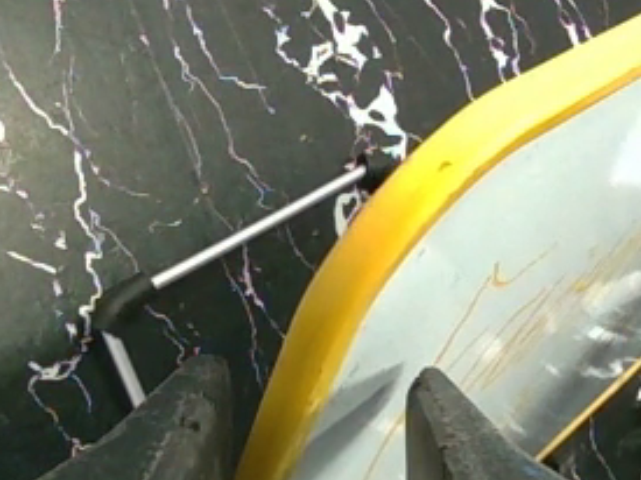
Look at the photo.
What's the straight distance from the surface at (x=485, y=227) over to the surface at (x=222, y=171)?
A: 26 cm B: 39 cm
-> A
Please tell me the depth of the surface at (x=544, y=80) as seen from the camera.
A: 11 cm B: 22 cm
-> A
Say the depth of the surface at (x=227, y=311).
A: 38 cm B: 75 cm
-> A
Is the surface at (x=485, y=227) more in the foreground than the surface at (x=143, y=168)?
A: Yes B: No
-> A
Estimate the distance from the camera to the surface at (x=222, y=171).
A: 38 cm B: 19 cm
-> A
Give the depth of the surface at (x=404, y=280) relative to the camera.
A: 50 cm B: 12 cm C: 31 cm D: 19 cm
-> B
